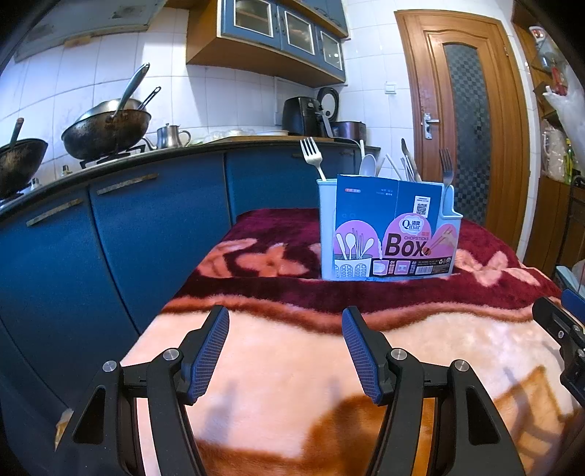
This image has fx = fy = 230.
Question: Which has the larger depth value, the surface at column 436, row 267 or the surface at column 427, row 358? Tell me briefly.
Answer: My answer is the surface at column 436, row 267.

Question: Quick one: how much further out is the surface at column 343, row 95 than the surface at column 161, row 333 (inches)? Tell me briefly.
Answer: The surface at column 343, row 95 is 47.0in farther back.

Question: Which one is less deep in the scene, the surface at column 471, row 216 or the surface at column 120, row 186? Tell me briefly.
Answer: The surface at column 120, row 186.

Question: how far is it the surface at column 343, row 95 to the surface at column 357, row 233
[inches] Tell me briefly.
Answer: Estimated: 65.5in.

